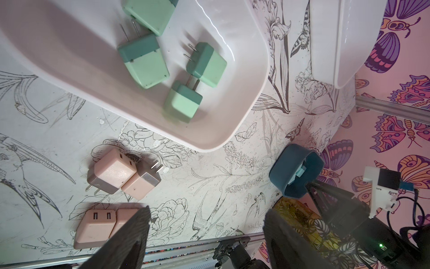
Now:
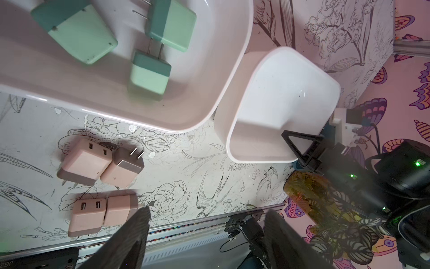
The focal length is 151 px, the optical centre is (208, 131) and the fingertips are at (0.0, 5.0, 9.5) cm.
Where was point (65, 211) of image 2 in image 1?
[74, 221]
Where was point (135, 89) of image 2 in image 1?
[171, 111]
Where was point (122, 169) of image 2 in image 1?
[143, 180]
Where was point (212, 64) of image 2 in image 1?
[231, 99]
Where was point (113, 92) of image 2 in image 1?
[153, 111]
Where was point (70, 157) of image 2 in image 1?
[103, 164]
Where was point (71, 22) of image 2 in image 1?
[143, 58]
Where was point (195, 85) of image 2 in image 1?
[214, 114]
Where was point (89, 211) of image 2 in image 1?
[101, 222]
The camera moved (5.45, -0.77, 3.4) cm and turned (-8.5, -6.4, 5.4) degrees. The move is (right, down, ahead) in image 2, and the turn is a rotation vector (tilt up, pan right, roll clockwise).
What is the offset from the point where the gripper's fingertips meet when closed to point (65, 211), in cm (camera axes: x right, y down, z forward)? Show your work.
In image 1: (74, 221)
Lens distortion: small
Without the rotation = (74, 221) rotated by (8.5, 6.4, -5.4) degrees = (116, 197)
Shift in x = 116 - 65 = 51 px
Pixels from centre = 116 - 208 = -92 px
Depth = (focal length · move right - pixels from centre · move ahead) / shift = (151 · 5.45 - (-92) · 3.4) / 51 = (822.95 - (-312.8)) / 51 = 1135.75 / 51 = 22.3 cm
Right of the camera ≈ -21.0 cm
Down from the camera ≈ 11.1 cm
From the fingertips = (right, down, depth) - fingertips = (-21.0, 11.1, 22.3) - (0.0, 5.0, 9.5) = (-21.0, 6.1, 12.8) cm
Between the fingers? no
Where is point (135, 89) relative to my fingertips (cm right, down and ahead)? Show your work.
In image 1: (171, 111)
Lens distortion: small
Without the rotation = (171, 111) rotated by (8.5, 6.4, -5.4) degrees = (185, 91)
Shift in x = 185 - 135 = 50 px
Pixels from centre = 185 - 208 = -23 px
Depth = (focal length · move right - pixels from centre · move ahead) / shift = (151 · 5.45 - (-23) · 3.4) / 50 = (822.95 - (-78.2)) / 50 = 901.15 / 50 = 18.0 cm
Right of the camera ≈ -8.7 cm
Down from the camera ≈ -4.7 cm
From the fingertips = (right, down, depth) - fingertips = (-8.7, -4.7, 18.0) - (0.0, 5.0, 9.5) = (-8.7, -9.7, 8.5) cm
Between the fingers? no
